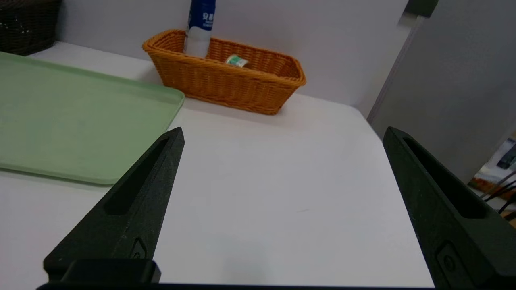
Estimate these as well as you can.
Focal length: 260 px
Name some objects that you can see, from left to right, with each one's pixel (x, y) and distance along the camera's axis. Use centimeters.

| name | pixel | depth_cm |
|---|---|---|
| green tray | [57, 121] | 34.2 |
| blue and white can | [200, 19] | 49.5 |
| brown wicker basket | [270, 78] | 44.2 |

